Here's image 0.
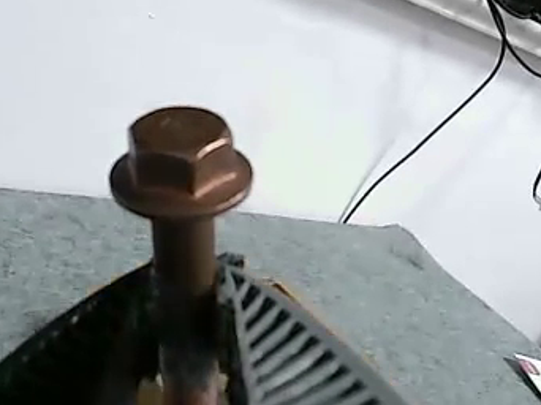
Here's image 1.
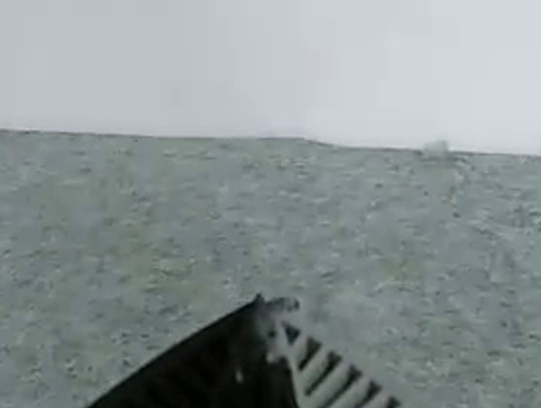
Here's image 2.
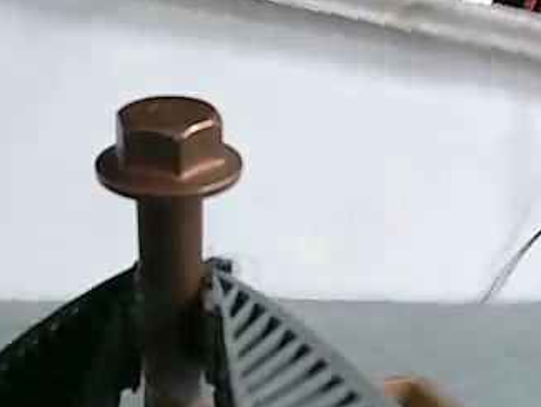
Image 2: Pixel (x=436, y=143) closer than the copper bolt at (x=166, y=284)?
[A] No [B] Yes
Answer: A
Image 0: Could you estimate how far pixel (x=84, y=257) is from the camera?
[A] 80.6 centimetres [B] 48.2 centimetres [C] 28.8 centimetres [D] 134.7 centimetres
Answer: B
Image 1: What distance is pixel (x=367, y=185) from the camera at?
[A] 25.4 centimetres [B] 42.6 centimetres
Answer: B
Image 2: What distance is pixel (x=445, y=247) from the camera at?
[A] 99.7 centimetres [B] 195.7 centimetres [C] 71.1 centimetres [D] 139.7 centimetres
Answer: C
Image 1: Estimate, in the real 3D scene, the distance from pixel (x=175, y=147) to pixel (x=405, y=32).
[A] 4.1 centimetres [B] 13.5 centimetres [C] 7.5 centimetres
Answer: B
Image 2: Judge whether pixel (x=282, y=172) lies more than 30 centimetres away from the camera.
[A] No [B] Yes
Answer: B
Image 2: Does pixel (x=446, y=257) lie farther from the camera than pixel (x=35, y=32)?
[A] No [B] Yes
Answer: B
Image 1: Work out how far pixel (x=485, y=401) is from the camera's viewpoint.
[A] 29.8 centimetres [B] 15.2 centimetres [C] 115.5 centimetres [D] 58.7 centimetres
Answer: A
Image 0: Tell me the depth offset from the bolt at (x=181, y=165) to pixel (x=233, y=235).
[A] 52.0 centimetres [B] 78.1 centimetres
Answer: A
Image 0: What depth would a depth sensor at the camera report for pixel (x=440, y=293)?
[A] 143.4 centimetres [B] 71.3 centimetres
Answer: B
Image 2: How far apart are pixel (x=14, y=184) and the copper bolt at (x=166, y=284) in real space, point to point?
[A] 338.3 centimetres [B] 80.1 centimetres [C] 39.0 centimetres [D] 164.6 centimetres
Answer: C
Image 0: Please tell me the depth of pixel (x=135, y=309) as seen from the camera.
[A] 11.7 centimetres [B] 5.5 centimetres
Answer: A
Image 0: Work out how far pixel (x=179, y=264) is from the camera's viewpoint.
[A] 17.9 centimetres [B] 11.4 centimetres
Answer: B
